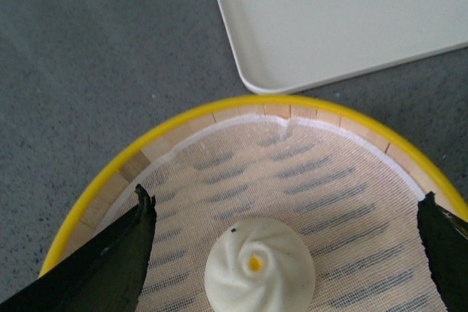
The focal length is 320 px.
Prompt: Find the offset of the white pleated bun at (256, 271) from the fingertip point, expressed in the gripper frame. Reply in plain English.
Response: Head 0.8 centimeters to the left, 5.6 centimeters down and 2.1 centimeters forward.

Prompt: Which way, and how far, should the hand shift sideways to be centered on the cream tray at (374, 20)? Reply in plain English.
Response: About 11.8 centimeters to the right, I think.

Prompt: how far ahead along the gripper direction is the cream tray at (374, 20)
Reply in plain English.
Response: I'd say 27.7 centimeters.

Prompt: Sighting down the gripper, is the yellow-rimmed wooden steamer basket at (120, 179) within 4 centimeters of that line? Yes or no?
Response: no

Prompt: How far does the TCP still need to travel forward to reach the level of the yellow-rimmed wooden steamer basket at (120, 179)? Reply in plain English.
Response: I'd say 8.2 centimeters.

